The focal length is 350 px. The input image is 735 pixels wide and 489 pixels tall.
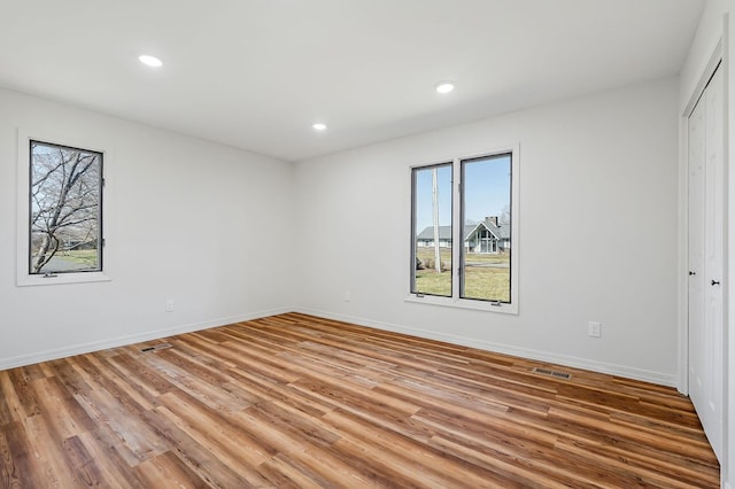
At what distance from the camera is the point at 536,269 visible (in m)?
3.47

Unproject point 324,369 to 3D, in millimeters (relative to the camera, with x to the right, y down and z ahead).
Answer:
(-399, 1155, 3225)

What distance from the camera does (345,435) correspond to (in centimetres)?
210

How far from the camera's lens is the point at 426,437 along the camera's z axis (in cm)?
207

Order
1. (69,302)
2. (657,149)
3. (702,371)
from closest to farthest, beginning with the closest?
(702,371) < (657,149) < (69,302)

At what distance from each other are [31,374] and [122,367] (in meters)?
0.69

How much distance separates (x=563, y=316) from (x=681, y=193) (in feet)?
4.48

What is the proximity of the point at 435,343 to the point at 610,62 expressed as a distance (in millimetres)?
3065

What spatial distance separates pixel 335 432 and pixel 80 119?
401 cm

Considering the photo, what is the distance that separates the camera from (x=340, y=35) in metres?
2.36

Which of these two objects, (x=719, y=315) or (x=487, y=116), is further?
(x=487, y=116)

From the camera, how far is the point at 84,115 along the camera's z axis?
3654mm

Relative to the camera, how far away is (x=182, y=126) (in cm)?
417

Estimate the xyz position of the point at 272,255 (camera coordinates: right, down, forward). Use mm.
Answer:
(-1514, 174, 5559)

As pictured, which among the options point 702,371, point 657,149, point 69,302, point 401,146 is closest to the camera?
point 702,371

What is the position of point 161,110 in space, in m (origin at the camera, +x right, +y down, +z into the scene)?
(-2.17, -1.41, 3.66)

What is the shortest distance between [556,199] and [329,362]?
107 inches

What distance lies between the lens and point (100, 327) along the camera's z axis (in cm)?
375

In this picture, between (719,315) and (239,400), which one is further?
(239,400)

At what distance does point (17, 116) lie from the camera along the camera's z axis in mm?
3246

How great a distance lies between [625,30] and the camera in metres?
2.26

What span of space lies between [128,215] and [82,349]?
1.48 meters

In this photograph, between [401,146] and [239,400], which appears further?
[401,146]
